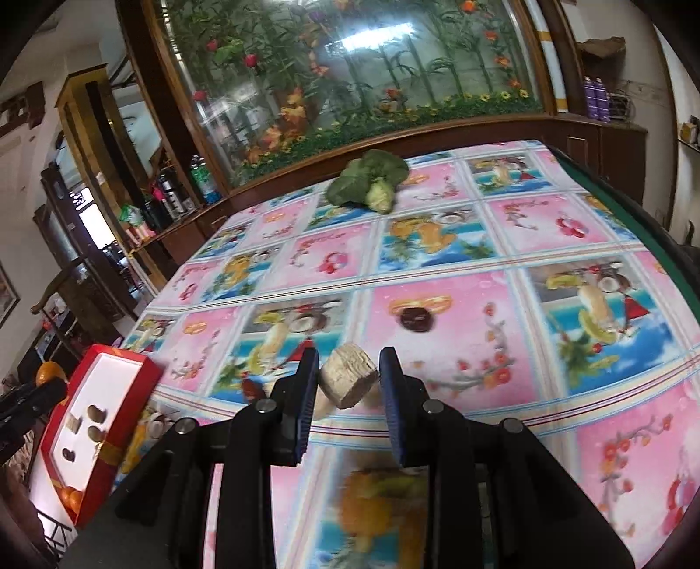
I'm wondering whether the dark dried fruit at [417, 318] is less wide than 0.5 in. nope
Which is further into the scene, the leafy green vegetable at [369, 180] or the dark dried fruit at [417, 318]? leafy green vegetable
